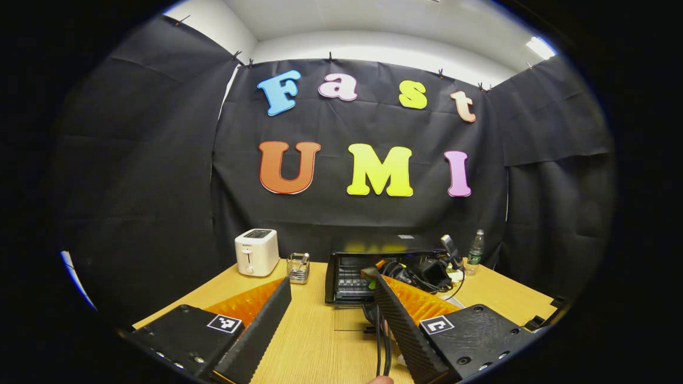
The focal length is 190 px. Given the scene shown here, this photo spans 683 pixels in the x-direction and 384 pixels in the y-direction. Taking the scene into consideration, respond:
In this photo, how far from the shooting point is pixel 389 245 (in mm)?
485

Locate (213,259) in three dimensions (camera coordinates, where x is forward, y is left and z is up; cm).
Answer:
(74.9, 65.6, -38.6)

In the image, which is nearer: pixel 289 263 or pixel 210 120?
pixel 289 263

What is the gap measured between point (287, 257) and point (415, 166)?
805 mm

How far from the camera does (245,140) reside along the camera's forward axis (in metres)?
0.825

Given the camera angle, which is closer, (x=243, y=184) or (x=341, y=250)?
(x=341, y=250)

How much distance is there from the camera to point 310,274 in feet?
2.076

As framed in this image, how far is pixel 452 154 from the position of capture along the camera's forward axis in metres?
0.875

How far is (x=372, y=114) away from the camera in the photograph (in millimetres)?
917

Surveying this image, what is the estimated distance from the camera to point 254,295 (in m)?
0.098

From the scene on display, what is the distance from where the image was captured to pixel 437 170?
0.879 metres

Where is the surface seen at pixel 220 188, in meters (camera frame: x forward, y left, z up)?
(0.810, 0.601, 0.024)

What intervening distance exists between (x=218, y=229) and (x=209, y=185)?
252 millimetres

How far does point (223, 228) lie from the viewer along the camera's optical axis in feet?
2.654

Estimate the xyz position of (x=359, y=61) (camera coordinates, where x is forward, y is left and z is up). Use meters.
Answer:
(0.908, -0.117, 0.917)

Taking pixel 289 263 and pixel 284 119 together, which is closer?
pixel 289 263

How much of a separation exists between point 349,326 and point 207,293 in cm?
41.0

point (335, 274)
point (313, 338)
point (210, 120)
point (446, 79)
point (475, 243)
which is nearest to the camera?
point (313, 338)

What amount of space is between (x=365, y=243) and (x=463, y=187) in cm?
71.7

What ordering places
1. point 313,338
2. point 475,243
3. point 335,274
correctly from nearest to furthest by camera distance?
point 313,338 < point 335,274 < point 475,243

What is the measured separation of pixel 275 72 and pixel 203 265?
1.247m

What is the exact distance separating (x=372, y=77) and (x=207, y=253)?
1.401m

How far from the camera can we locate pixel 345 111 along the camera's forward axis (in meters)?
0.899
